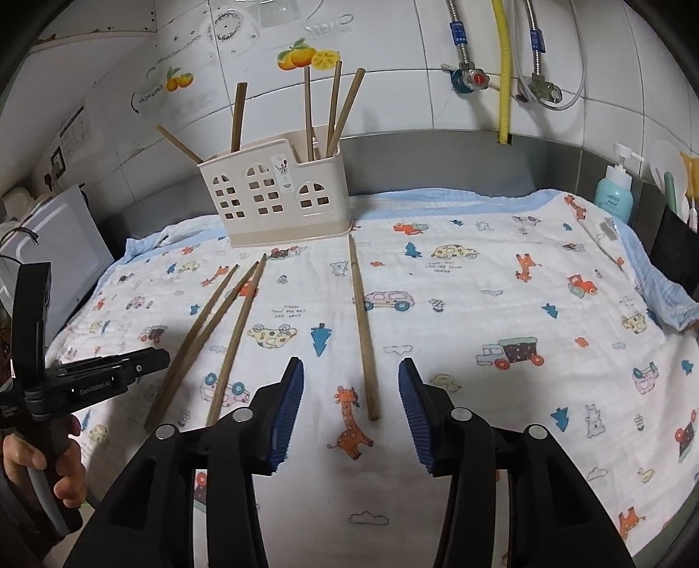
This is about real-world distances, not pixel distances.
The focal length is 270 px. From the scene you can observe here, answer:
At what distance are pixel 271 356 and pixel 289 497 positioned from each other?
11.9cm

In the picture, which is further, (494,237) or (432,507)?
(494,237)

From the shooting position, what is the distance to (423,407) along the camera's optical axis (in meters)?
0.082

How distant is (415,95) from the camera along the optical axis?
32.9cm

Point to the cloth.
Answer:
(480, 271)

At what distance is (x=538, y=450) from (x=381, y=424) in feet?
0.393

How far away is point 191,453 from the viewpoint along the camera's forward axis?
0.205 ft

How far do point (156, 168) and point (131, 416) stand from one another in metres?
0.501

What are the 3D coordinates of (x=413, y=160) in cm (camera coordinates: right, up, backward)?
(10.4, 22.1, -38.6)

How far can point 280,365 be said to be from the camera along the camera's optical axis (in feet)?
0.693

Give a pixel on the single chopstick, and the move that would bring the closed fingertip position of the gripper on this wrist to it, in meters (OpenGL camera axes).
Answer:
[362,323], offset (0.011, 0.014, -0.100)

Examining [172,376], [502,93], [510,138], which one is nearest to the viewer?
[172,376]

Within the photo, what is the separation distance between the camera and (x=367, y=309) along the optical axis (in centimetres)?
24.4

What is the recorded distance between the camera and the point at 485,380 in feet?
0.556

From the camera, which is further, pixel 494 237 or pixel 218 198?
pixel 218 198

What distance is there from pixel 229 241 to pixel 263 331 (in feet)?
0.781

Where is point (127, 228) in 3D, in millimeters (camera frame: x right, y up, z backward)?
(-550, 171, -485)

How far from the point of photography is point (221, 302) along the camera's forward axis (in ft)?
0.955

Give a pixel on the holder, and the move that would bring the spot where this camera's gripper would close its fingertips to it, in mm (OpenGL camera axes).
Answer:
(275, 196), offset (-97, 167, -195)

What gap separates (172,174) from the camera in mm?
430

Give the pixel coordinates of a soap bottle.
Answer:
(615,192)
